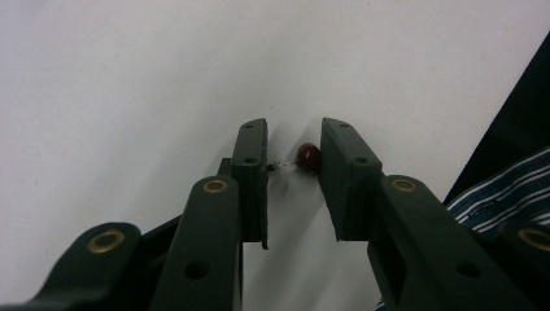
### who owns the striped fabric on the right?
i can't tell who owns it from a photo.

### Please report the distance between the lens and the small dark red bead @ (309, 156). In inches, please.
4.2 in.

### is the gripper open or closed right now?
it's partly open, with a gap between the two fingers.

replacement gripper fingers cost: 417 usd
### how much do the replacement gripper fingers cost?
they cost 417 usd.

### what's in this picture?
a dark gripper's two fingers are around a small dark red, bead-like object with a thin wispy bit sticking out of it, over a plain pale surface, with some striped fabric off to the right.

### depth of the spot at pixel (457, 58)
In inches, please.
4.5 in.

